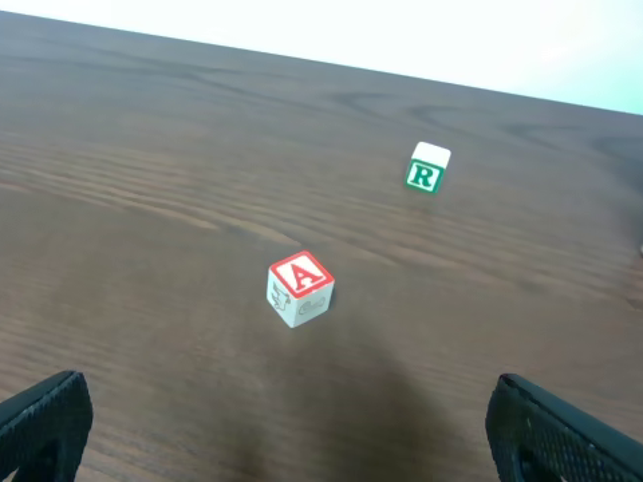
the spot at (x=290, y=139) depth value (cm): 43.1
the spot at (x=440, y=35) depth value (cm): 56.3
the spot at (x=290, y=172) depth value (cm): 39.1
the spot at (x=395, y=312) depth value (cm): 29.3
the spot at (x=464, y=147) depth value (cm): 46.3
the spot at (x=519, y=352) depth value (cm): 28.3
